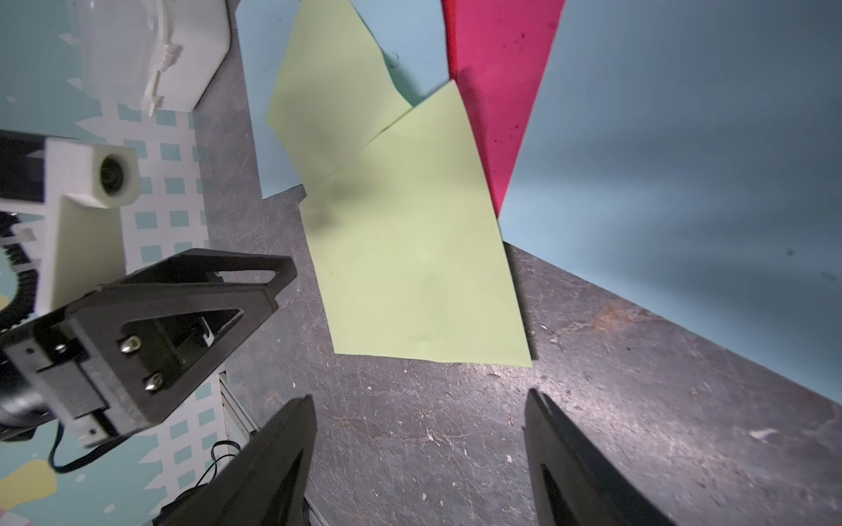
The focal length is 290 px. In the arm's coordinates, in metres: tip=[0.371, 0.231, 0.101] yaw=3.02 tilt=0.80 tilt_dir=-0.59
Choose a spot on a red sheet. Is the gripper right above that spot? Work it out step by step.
Red sheet: pixel (501, 33)
Spot straight below the gripper: (525, 338)
Offset right in the image ≈ -0.017 m
Offset up in the image ≈ 0.145 m
Image right, in the arm's axes = (cos(yaw), sin(yaw)) = (cos(3.02), sin(3.02)) = (-0.993, 0.121)
Image up, in the arm's axes = (-sin(yaw), cos(yaw)) = (-0.121, -0.993)
Move = offset right · image right + offset up · image up = -0.017 · (-0.993, 0.121) + 0.145 · (-0.121, -0.993) = (-0.001, -0.146) m
New position = tip + move = (0.371, 0.231) + (-0.001, -0.146) = (0.370, 0.085) m
Length of the move = √((-0.001)² + (-0.146)²) = 0.146 m
Lined up (within 0.02 m)? 0.146 ≥ 0.02, so no
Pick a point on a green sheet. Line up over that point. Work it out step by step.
Green sheet: pixel (404, 242)
Spot straight below the gripper: (525, 338)
Offset right in the image ≈ -0.090 m
Offset up in the image ≈ 0.043 m
Image right, in the arm's axes = (cos(yaw), sin(yaw)) = (cos(3.02), sin(3.02)) = (-0.993, 0.121)
Image up, in the arm's axes = (-sin(yaw), cos(yaw)) = (-0.121, -0.993)
Move = offset right · image right + offset up · image up = -0.090 · (-0.993, 0.121) + 0.043 · (-0.121, -0.993) = (0.084, -0.054) m
New position = tip + move = (0.371, 0.231) + (0.084, -0.054) = (0.455, 0.177) m
Length of the move = √(0.084² + (-0.054)²) = 0.100 m
Lined up before the move (within 0.02 m)? 0.100 ≥ 0.02, so no
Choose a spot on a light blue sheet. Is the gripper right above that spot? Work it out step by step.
Light blue sheet: pixel (676, 187)
Spot straight below the gripper: (525, 338)
Offset right in the image ≈ 0.055 m
Offset up in the image ≈ 0.072 m
Image right, in the arm's axes = (cos(yaw), sin(yaw)) = (cos(3.02), sin(3.02)) = (-0.993, 0.121)
Image up, in the arm's axes = (-sin(yaw), cos(yaw)) = (-0.121, -0.993)
Move = offset right · image right + offset up · image up = 0.055 · (-0.993, 0.121) + 0.072 · (-0.121, -0.993) = (-0.063, -0.065) m
New position = tip + move = (0.371, 0.231) + (-0.063, -0.065) = (0.308, 0.166) m
Length of the move = √((-0.063)² + (-0.065)²) = 0.091 m
Lined up (within 0.02 m)? 0.091 ≥ 0.02, so no
